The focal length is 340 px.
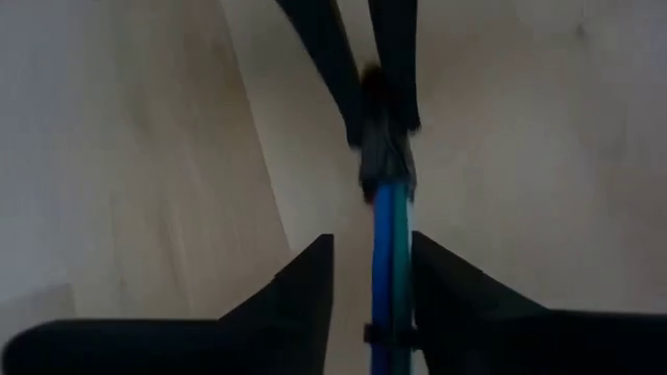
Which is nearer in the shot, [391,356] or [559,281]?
[391,356]

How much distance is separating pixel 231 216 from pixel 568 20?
0.562 ft

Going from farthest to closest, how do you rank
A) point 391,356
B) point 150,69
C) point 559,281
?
point 150,69, point 559,281, point 391,356

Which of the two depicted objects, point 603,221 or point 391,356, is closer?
point 391,356

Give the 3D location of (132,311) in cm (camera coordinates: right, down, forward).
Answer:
(-7.9, 4.7, 13.0)

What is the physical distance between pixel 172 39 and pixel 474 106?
139mm

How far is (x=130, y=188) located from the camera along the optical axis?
0.461ft

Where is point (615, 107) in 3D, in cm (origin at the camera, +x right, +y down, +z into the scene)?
(11.7, -3.5, 14.0)

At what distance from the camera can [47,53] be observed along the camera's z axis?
0.155m

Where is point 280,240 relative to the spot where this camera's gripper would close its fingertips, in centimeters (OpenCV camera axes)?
(-3.2, 0.1, 2.4)

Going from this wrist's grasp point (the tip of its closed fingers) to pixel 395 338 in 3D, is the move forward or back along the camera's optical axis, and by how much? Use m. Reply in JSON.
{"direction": "back", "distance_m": 0.026}

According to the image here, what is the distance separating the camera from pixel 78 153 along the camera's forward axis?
0.144 m

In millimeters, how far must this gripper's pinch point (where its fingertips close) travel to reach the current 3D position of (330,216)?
30

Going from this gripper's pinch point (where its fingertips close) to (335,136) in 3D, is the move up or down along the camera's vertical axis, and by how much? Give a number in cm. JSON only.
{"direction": "up", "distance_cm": 4.2}

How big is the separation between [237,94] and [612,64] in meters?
0.164

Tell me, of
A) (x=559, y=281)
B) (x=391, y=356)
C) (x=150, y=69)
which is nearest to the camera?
(x=391, y=356)

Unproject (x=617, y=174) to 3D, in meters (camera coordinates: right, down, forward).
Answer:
(0.112, -0.006, 0.133)

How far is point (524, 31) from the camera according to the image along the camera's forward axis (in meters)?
0.150

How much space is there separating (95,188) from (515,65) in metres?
0.188

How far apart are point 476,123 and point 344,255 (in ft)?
0.256

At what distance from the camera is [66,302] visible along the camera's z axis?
13.1 centimetres

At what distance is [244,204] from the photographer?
0.451ft

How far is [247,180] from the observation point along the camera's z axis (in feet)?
0.458

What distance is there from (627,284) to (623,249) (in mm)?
13

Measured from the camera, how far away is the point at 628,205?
13.0 centimetres

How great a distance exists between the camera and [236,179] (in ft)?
0.459

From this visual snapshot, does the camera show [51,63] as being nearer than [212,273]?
No
